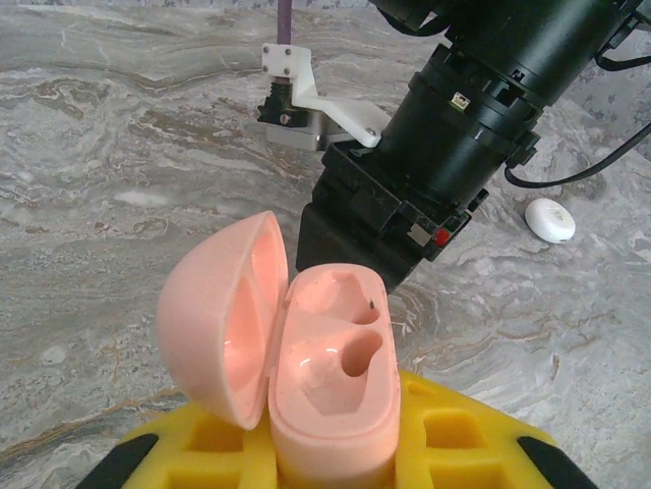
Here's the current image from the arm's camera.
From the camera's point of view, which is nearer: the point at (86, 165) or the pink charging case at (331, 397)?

the pink charging case at (331, 397)

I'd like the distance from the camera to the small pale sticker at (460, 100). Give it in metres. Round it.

0.16 meters

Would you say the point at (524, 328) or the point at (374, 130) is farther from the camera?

the point at (524, 328)

